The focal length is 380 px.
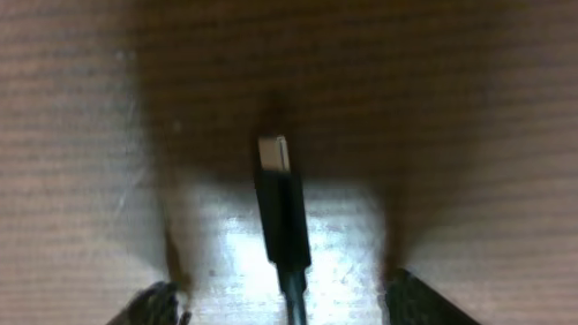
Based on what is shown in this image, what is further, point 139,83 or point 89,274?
point 89,274

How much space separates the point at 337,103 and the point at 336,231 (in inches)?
1.27

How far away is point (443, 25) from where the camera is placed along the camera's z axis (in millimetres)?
75

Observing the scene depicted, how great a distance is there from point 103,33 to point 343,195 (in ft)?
0.204

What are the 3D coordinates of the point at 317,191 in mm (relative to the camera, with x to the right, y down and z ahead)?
(7, 7, 89)

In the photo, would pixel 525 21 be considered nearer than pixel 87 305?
Yes

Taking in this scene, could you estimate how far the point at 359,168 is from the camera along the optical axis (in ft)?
0.284

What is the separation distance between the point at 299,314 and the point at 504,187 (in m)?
0.060

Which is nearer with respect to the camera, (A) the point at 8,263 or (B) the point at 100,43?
(B) the point at 100,43

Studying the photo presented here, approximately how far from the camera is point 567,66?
78 millimetres

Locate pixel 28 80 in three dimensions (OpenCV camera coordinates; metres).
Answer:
(-0.056, -0.018, 0.077)

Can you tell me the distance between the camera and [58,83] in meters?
0.077

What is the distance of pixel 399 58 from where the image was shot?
77mm

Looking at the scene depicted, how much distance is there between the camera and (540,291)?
0.101m

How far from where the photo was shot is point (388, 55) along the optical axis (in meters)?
0.077

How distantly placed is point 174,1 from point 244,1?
13 mm

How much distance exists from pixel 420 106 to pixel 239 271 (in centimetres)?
6.0

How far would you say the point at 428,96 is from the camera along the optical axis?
0.080 m

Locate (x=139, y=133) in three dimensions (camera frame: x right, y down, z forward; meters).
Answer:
(-0.034, -0.007, 0.082)

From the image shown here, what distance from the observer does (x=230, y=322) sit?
0.106m

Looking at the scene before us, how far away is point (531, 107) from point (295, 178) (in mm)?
52
